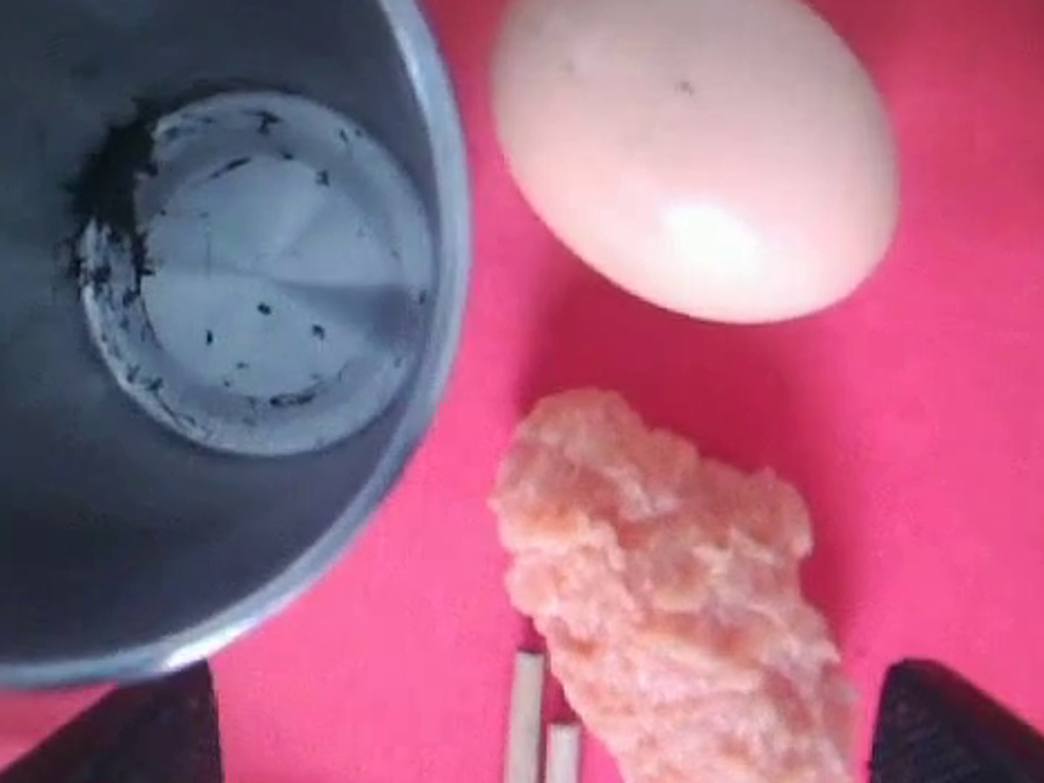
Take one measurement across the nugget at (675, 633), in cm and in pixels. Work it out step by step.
Actual span ≈ 3.7 cm
Endpoints: (549, 666), (808, 600)
Span in pixels = √((808 − 549)² + (666 − 600)²) = 267 px
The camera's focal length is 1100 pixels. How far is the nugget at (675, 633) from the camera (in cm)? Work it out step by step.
Distance = focal length × actual span / span in pixels = 1100 × 3.7 / 267 = 15.2 cm
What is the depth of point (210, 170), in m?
0.165
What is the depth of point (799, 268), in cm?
13.7
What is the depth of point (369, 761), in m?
0.173
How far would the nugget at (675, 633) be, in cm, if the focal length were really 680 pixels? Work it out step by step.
Distance = focal length × actual span / span in pixels = 680 × 3.7 / 267 = 9.4 cm
